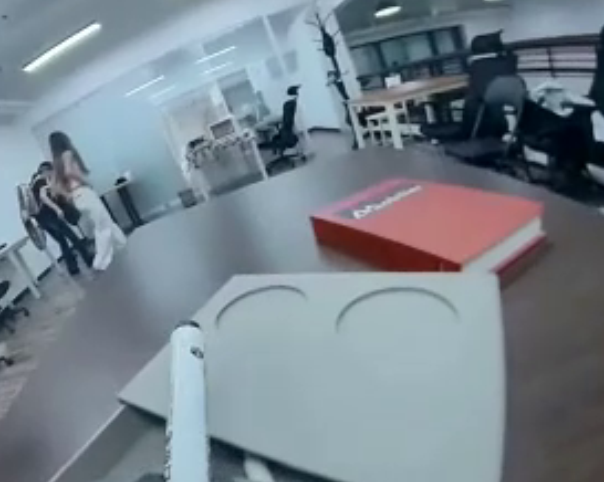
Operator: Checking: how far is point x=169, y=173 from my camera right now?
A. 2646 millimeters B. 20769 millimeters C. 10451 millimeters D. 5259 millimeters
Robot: D.
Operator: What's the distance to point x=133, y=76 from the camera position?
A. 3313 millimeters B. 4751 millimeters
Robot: B.
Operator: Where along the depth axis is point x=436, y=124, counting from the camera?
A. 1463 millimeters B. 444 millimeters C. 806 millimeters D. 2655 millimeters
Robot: D.
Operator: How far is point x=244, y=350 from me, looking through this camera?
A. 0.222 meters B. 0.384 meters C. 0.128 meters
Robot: A.
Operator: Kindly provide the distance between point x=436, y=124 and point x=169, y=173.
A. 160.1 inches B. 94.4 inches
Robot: A.
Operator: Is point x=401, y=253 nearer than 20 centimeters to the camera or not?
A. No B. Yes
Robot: A.
